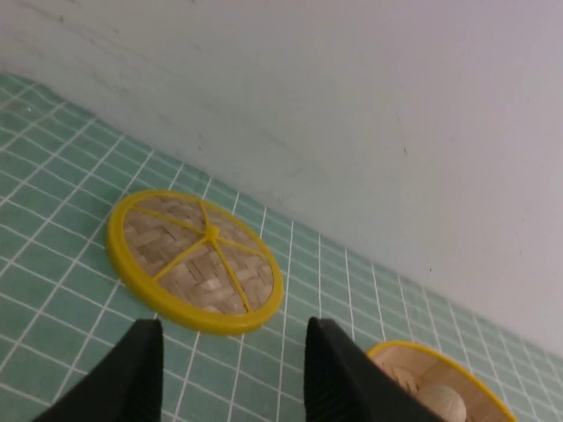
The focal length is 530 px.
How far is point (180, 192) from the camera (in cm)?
69.7
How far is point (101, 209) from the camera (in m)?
0.588
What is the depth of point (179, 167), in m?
0.758
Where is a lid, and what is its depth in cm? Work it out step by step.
Location: (192, 261)
Endpoints: (107, 226), (282, 299)
Span in pixels = sqrt((282 - 107)^2 + (299 - 226)^2) = 190 px
True span: about 20.9 cm
Distance from the camera = focal length * true span / span in pixels = 530 * 20.9 / 190 = 58.3 cm
